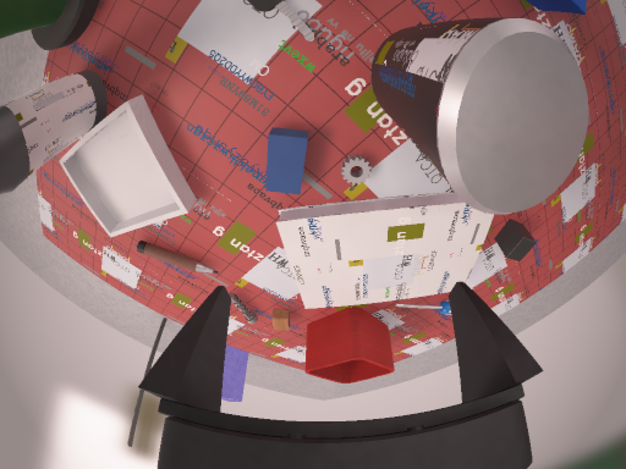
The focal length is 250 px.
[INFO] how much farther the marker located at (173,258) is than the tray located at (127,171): 6.4 cm
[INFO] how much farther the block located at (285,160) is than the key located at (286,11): 5.8 cm
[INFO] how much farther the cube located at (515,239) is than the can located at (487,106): 14.8 cm
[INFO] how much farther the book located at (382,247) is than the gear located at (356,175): 3.3 cm
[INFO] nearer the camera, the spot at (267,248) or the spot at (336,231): the spot at (336,231)
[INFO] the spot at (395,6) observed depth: 10.2 cm
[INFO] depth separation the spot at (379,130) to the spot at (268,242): 7.6 cm
